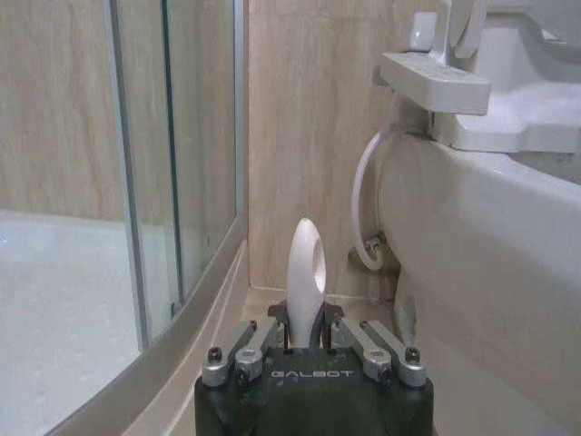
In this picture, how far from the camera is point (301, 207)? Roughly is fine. 84 cm
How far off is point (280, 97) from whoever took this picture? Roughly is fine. 77 cm
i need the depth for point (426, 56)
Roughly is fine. 52 cm
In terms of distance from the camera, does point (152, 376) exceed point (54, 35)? no
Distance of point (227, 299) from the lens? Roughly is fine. 72 cm
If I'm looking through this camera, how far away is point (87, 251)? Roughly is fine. 82 cm
